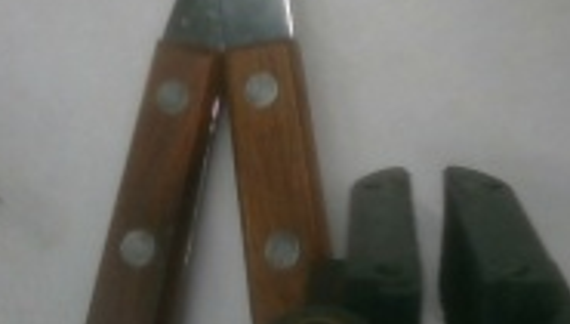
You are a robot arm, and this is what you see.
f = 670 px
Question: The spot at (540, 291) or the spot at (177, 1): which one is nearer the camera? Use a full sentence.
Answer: The spot at (540, 291) and the spot at (177, 1) differ in depth, and the closer of them is the spot at (540, 291).

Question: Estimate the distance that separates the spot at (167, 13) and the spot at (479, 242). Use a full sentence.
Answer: In the real scene, the spot at (167, 13) and the spot at (479, 242) are separated by 0.084 m, point to point.

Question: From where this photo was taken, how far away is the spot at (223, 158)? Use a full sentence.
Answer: The camera sees the spot at (223, 158) at a depth of 0.127 m.

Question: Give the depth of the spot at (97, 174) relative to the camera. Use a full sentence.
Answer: Measured from the camera, the spot at (97, 174) is 0.132 m away.

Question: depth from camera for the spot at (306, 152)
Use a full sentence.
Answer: From where the picture was taken, the spot at (306, 152) is about 0.115 m away.

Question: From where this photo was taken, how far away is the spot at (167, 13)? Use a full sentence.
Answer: Measured from the camera, the spot at (167, 13) is 0.135 m away.

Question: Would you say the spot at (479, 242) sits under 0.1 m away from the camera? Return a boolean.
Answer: True

